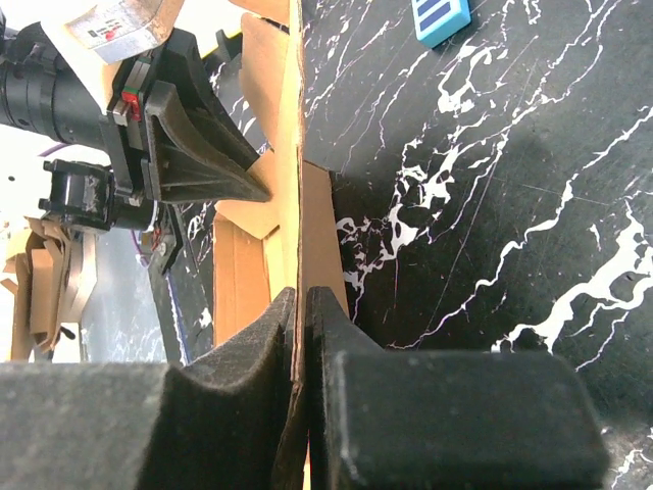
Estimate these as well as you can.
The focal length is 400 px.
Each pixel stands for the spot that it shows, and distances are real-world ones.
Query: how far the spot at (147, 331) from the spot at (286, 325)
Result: 54.7 centimetres
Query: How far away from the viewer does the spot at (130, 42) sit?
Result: 17.7 centimetres
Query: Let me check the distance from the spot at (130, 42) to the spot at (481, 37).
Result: 18.4 centimetres
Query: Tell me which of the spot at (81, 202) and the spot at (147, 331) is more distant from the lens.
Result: the spot at (147, 331)
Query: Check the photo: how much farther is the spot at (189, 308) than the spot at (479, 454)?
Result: 45.5 centimetres
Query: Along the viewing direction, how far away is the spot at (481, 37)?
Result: 22.5 centimetres
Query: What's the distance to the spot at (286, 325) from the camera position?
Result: 10.9 centimetres
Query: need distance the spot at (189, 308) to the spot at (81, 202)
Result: 18.5 centimetres
